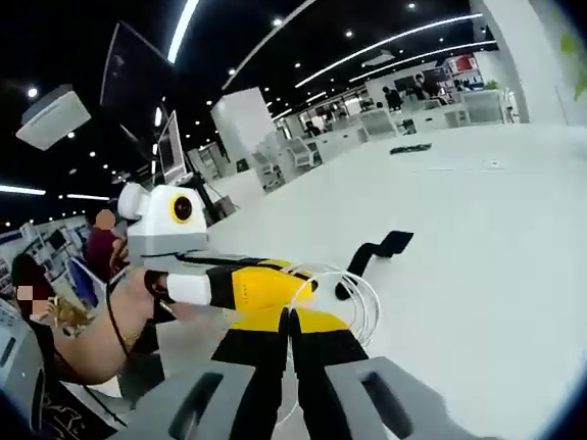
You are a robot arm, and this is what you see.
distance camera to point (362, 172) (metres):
0.61
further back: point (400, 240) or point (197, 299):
point (400, 240)
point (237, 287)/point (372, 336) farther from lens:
point (372, 336)
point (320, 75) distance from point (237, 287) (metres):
5.42
